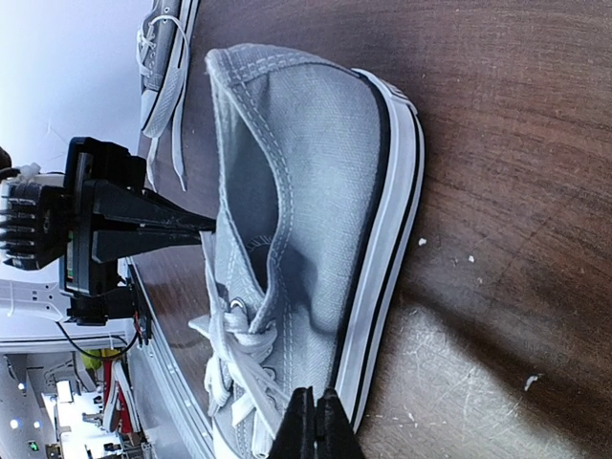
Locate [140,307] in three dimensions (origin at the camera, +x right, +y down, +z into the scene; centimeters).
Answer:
(-31.1, 14.5, 52.4)

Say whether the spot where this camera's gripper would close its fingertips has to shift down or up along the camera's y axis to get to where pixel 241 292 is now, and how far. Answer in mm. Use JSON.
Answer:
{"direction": "up", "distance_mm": 30}

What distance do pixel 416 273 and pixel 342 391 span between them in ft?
0.19

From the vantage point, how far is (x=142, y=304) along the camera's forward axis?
1.678 ft

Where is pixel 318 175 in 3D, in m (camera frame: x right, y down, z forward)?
(0.003, -0.018, 0.109)

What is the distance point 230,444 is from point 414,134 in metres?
0.18

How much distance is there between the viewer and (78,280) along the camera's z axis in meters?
0.16

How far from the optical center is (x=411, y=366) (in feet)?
0.40

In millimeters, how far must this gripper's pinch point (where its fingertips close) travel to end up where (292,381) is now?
38

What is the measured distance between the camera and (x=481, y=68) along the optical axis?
9.9 centimetres

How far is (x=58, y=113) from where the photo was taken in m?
0.51

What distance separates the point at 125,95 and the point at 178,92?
33.7cm

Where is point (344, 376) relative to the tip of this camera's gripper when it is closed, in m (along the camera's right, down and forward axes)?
(0.012, 0.007, 0.032)

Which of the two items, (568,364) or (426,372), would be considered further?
(426,372)

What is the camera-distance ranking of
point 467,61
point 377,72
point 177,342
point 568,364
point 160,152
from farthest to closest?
point 160,152 > point 177,342 > point 377,72 > point 467,61 > point 568,364

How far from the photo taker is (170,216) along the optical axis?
17.7cm

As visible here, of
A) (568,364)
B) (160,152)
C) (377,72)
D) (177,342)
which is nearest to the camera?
(568,364)

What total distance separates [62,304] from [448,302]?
0.56m

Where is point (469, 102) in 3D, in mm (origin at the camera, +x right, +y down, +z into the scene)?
(58, -46, 104)

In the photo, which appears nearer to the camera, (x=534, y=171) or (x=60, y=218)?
(x=534, y=171)

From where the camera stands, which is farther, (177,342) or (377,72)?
(177,342)

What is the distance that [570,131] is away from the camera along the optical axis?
0.08 m

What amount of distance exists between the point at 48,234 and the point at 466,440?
197mm

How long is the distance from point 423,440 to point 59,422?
4.15 meters

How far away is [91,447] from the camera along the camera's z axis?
230.5cm

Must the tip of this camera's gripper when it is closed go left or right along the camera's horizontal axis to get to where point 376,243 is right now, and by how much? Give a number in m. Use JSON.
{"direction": "right", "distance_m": 0.021}

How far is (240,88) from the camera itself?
94mm
